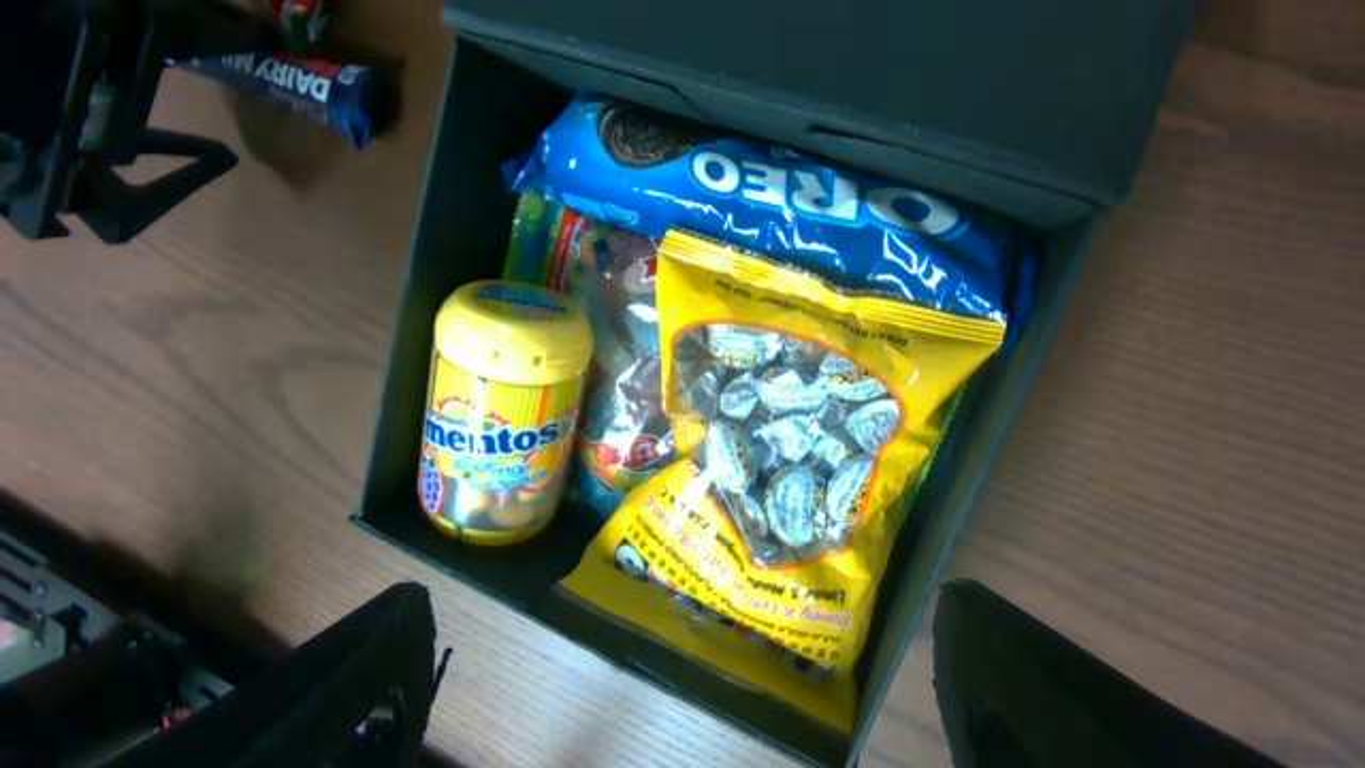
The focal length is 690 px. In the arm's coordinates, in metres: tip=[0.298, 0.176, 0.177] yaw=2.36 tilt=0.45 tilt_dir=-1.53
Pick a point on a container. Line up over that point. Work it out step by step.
Container: pixel (515, 333)
Where the gripper would land: (819, 438)
Offset right in the image ≈ -0.102 m
Offset up in the image ≈ 0.032 m
Image right, in the arm's axes = (cos(yaw), sin(yaw)) = (cos(2.36), sin(2.36)) = (-0.710, 0.704)
Image up, in the arm's axes = (-sin(yaw), cos(yaw)) = (-0.704, -0.710)
Move = offset right * image right + offset up * image up = -0.102 * (-0.710, 0.704) + 0.032 * (-0.704, -0.710) = (0.050, -0.095) m
Goal = tip + move = (0.298, 0.176) + (0.050, -0.095) = (0.348, 0.081) m
Length of the move = sqrt(0.050^2 + (-0.095)^2) = 0.107 m
Lined up already (within 0.02 m)? 0.107 >= 0.02, so no
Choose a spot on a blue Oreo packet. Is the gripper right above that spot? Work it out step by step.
Blue Oreo packet: pixel (636, 167)
Where the gripper would land: (819, 438)
Offset right in the image ≈ -0.065 m
Offset up in the image ≈ 0.089 m
Image right, in the arm's axes = (cos(yaw), sin(yaw)) = (cos(2.36), sin(2.36)) = (-0.710, 0.704)
Image up, in the arm's axes = (-sin(yaw), cos(yaw)) = (-0.704, -0.710)
Move = offset right * image right + offset up * image up = -0.065 * (-0.710, 0.704) + 0.089 * (-0.704, -0.710) = (-0.017, -0.109) m
Goal = tip + move = (0.298, 0.176) + (-0.017, -0.109) = (0.281, 0.067) m
Length of the move = sqrt((-0.017)^2 + (-0.109)^2) = 0.110 m
Lined up (within 0.02 m)? 0.110 >= 0.02, so no
